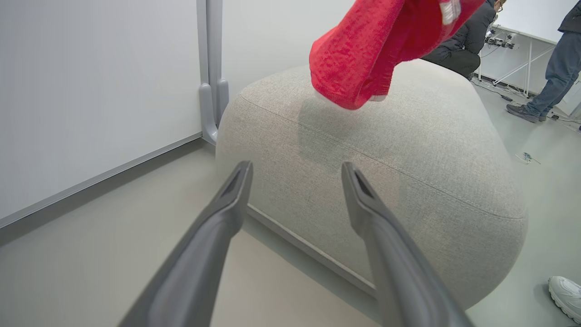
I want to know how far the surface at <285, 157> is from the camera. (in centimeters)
36.9
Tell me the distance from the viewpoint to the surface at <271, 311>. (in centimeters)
41.9
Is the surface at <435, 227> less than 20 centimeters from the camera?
Nope
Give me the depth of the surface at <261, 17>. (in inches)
28.1
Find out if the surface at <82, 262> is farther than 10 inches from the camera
Yep
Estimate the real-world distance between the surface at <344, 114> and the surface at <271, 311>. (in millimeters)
398
